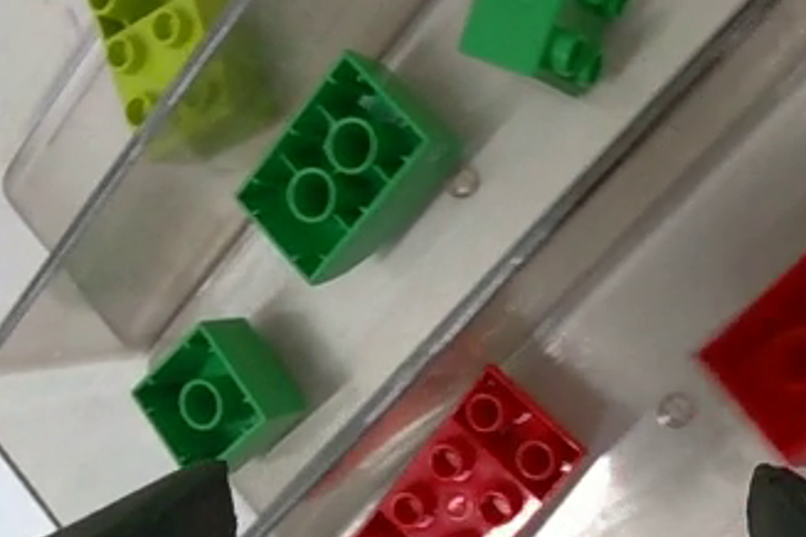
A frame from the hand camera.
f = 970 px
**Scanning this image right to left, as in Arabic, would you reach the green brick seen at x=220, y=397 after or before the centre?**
after

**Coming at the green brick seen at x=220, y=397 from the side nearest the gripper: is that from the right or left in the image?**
right

